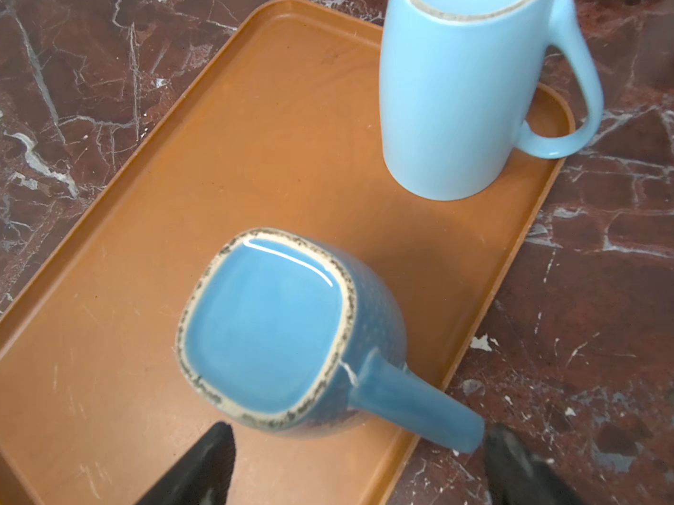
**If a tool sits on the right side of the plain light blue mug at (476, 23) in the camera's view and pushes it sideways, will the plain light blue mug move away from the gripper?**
No

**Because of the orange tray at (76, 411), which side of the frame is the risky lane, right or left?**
Left

